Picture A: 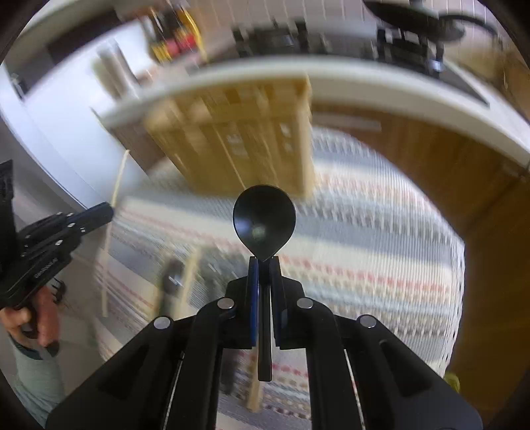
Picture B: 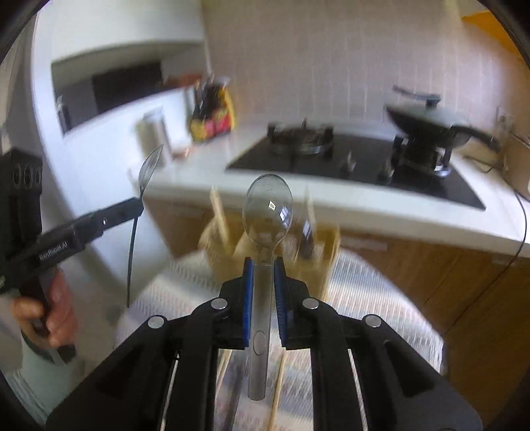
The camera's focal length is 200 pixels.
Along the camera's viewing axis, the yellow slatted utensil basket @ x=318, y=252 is 0.268 metres out.
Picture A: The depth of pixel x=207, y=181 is 0.279 metres.
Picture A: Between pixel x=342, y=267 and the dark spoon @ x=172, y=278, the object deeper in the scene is the dark spoon @ x=172, y=278.
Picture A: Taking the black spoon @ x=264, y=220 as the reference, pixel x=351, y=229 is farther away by 0.119 metres.
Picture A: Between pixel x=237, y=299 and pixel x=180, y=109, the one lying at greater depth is pixel x=180, y=109.
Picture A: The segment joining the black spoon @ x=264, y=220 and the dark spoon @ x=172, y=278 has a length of 0.209 metres.
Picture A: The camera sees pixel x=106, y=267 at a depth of 0.295 metres.
